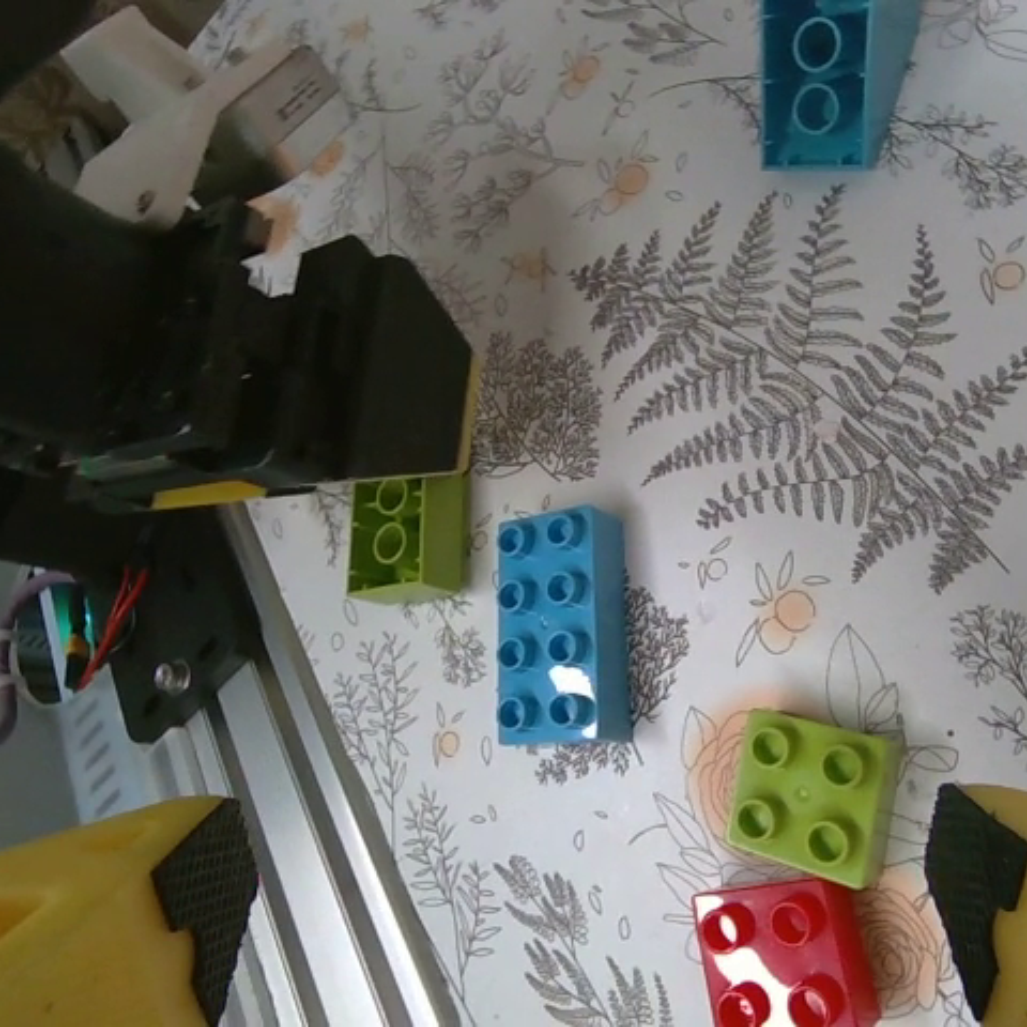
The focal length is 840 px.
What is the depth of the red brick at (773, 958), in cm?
18.6
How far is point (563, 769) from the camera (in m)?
0.236
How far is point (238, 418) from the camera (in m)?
0.186
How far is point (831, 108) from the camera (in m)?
0.231
